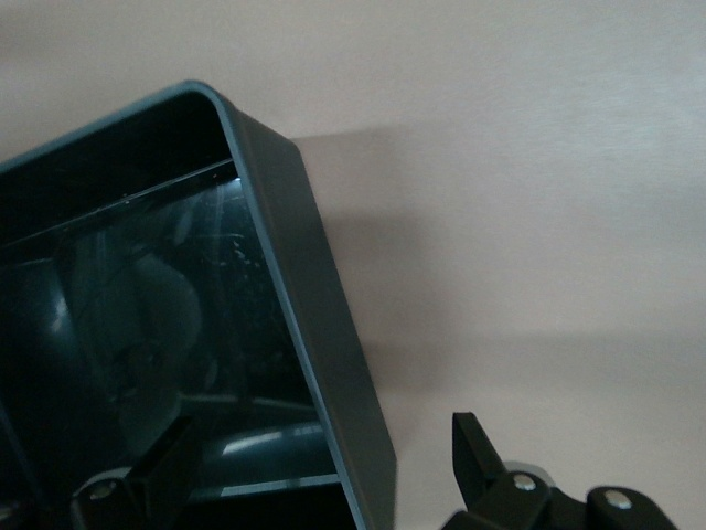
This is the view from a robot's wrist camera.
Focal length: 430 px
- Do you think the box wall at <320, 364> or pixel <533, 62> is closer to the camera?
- The box wall at <320, 364>.
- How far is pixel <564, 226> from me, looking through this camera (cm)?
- 22.5 cm.
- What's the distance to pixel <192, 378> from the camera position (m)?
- 0.278 m.
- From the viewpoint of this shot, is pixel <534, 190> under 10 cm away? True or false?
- False.
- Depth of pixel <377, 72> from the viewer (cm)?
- 22.8 cm.
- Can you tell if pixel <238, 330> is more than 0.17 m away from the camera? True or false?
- True.
